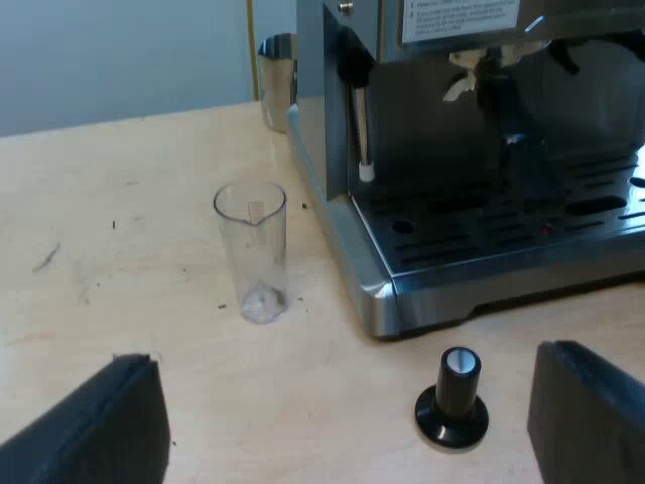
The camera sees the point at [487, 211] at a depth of 51.0 centimetres.
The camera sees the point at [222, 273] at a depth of 53.7 centimetres.
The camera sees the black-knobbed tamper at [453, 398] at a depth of 39.0 centimetres.
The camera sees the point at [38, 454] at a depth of 8.1 centimetres.
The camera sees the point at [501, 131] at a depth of 33.8 centimetres.
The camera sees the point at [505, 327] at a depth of 48.8 centimetres.
